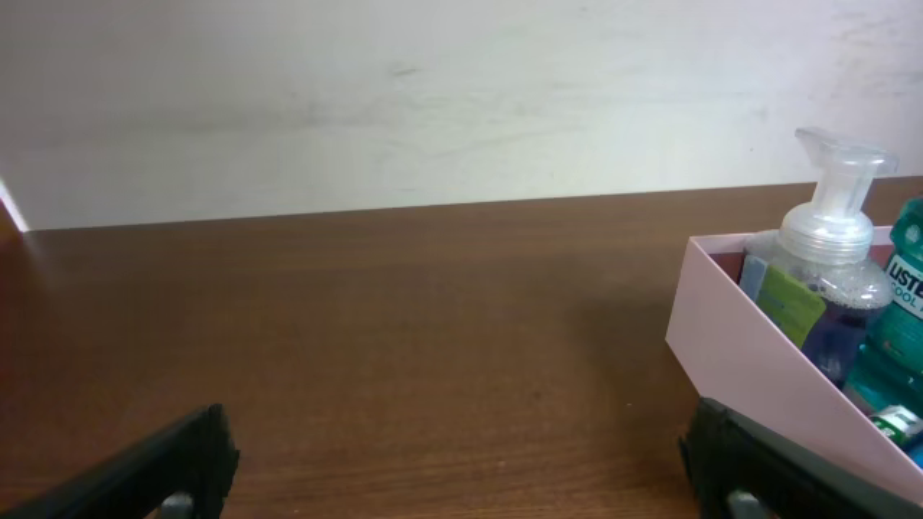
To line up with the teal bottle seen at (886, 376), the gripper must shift right.
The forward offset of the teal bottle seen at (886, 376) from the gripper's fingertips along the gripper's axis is 158 mm.
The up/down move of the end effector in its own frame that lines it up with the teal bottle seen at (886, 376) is 121 mm down.
